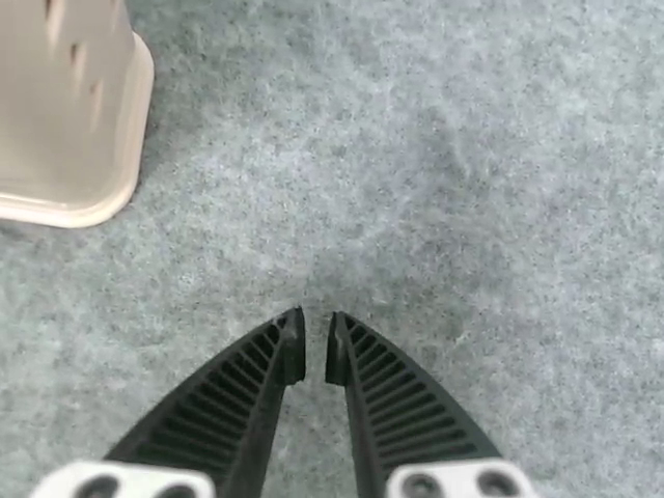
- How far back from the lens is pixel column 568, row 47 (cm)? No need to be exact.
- Looks like 20 cm.
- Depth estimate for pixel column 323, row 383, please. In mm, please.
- Its depth is about 154 mm.
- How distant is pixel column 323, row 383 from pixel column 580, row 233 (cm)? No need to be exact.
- I get 12 cm.
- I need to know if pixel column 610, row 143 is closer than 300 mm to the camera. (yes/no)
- yes
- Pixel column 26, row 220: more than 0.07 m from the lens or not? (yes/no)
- yes
